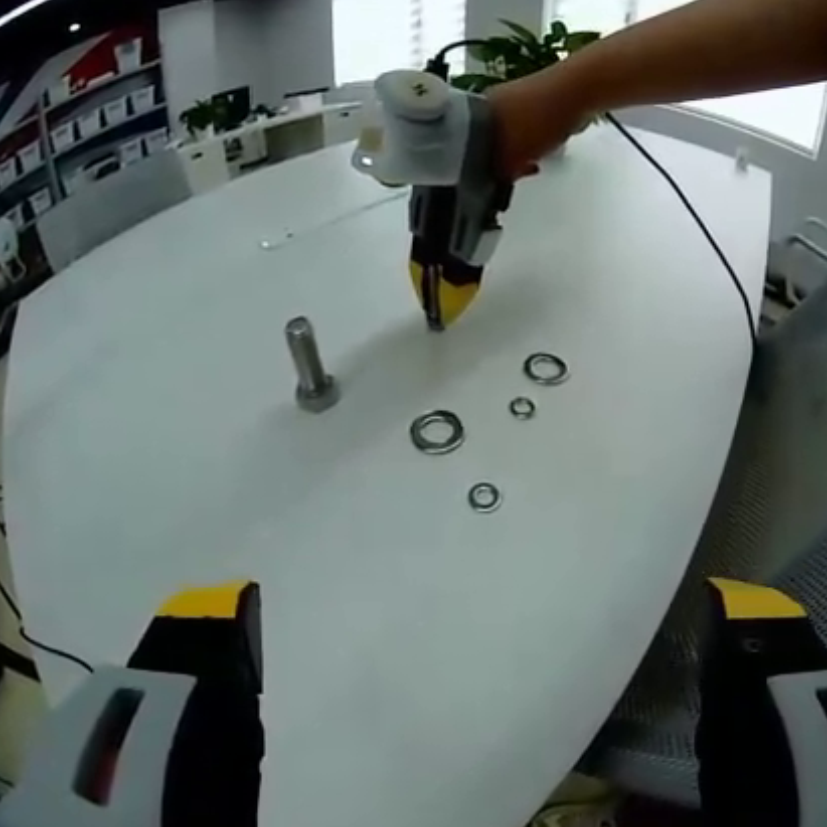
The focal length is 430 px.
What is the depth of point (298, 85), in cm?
323.0
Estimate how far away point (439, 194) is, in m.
0.292
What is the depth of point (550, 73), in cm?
21.3
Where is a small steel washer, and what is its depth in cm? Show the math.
Location: (429, 419)
Endpoints: (411, 432), (463, 432)
Span in the image = 463 - 411 = 52 px
Actual span ≈ 3.4 cm
Depth = focal length × actual span / span in the image = 430 × 3.4 / 52 = 28.1 cm
